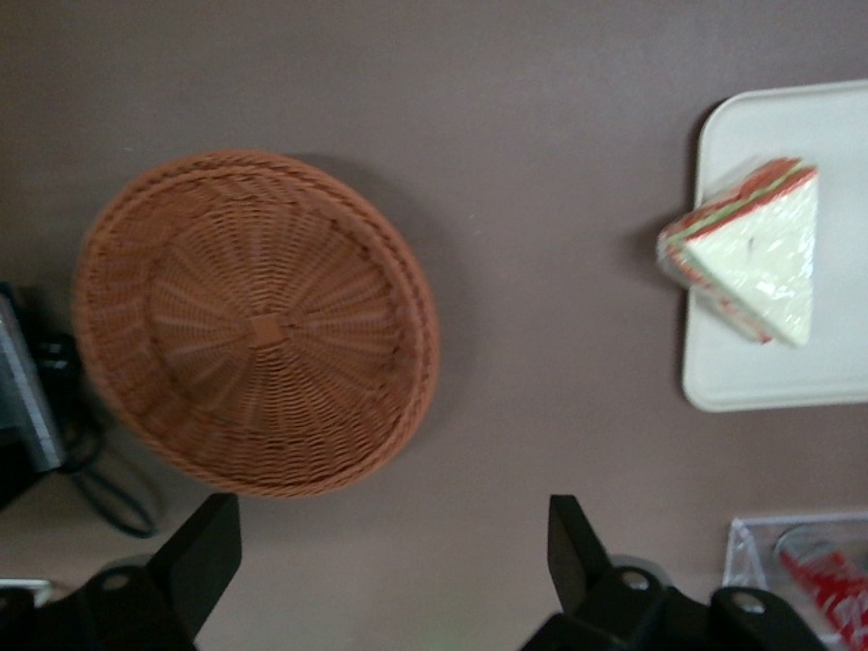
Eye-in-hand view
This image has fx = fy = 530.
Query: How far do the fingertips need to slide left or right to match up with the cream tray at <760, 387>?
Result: 30.4 cm to the right.
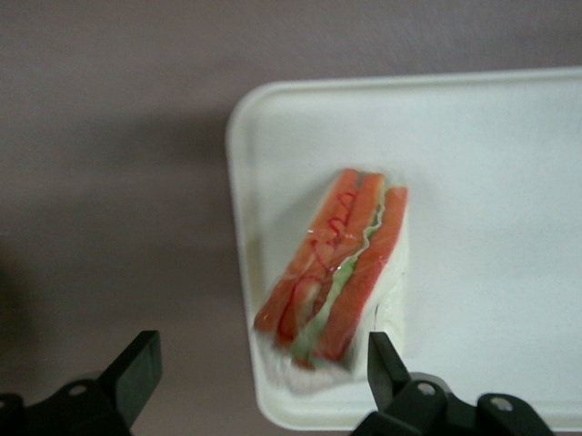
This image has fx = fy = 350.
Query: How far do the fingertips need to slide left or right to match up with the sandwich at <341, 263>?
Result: 3.5 cm to the right.
